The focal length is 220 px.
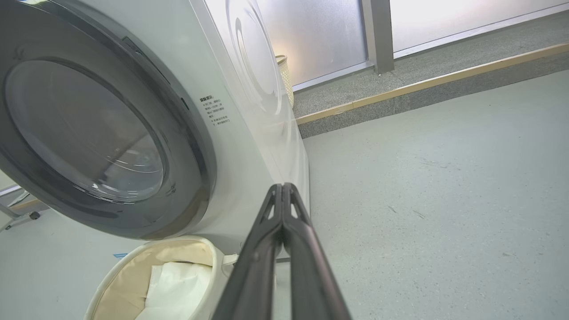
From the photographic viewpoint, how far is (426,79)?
3.215ft

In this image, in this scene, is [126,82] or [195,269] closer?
[126,82]

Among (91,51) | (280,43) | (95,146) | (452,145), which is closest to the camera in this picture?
(91,51)

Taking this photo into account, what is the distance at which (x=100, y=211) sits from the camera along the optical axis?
511 mm

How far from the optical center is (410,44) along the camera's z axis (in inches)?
47.25

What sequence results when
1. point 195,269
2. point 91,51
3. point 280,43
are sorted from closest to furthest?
point 91,51 → point 195,269 → point 280,43

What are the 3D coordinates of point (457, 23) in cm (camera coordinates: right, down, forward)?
(94.0, -72.6, 111.9)

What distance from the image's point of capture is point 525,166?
613mm

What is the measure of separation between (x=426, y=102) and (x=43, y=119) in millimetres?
1335

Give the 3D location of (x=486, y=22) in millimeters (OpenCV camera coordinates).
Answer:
(1099, -732, 1102)

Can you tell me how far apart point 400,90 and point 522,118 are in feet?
1.488

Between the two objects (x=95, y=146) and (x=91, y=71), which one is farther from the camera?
(x=95, y=146)

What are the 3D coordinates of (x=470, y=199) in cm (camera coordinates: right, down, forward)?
(53.1, 11.3, 59.7)

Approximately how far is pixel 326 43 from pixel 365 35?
215 millimetres

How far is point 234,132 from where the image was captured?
0.378 m

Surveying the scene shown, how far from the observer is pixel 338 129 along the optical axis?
113.2 cm

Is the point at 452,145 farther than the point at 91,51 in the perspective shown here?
Yes

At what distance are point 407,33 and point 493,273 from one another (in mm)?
1204

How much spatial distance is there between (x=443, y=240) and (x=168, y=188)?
2.156 ft

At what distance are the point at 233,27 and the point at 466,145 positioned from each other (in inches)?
33.56

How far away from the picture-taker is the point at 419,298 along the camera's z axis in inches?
17.89

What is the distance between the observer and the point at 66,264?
39.05 inches

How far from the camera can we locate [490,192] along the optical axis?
1.938 feet
